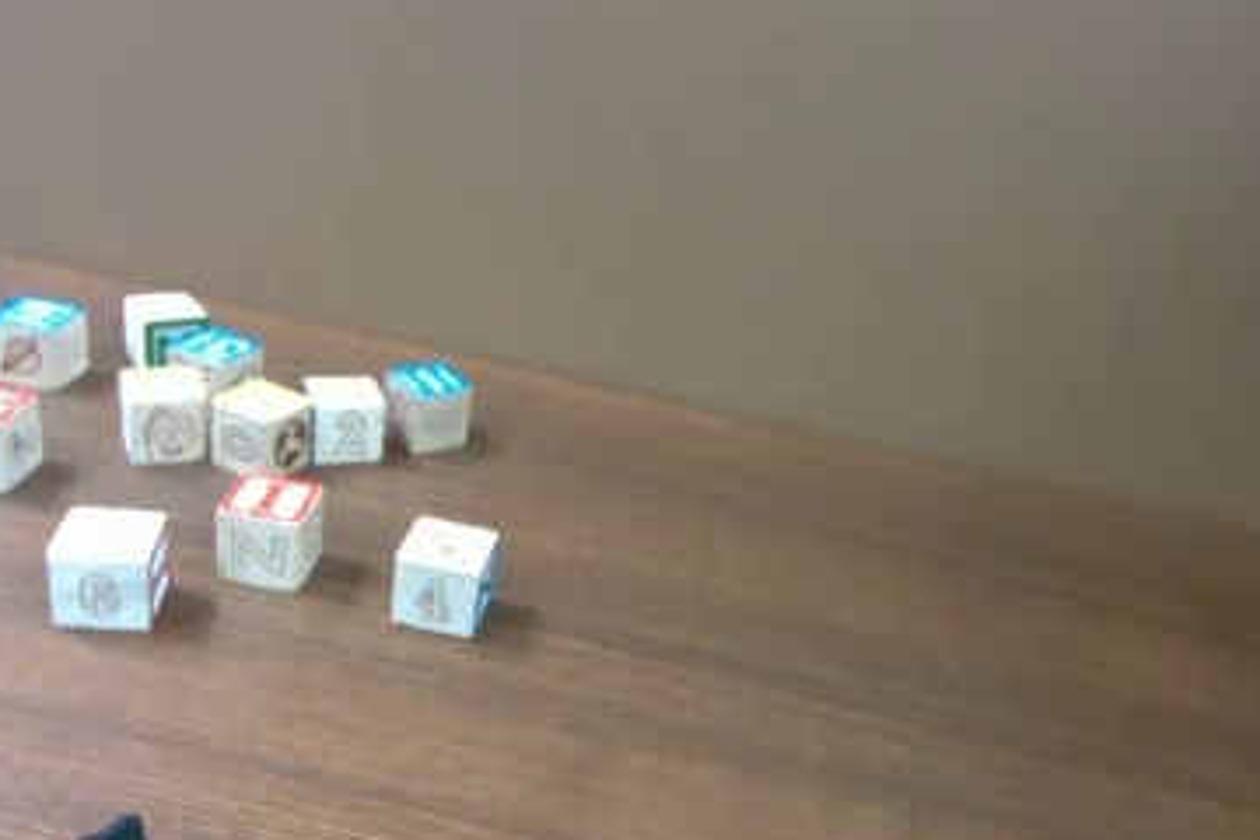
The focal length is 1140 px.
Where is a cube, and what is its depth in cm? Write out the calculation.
Position in the image: (103, 551)
Edges: (106, 509), (106, 628)
Apparent span = 628 - 509 = 119 px
Real span: about 3.9 cm
Distance = focal length * real span / apparent span = 1140 * 3.9 / 119 = 37.4 cm
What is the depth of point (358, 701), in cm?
36.8
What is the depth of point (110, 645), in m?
0.37
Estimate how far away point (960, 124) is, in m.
0.56
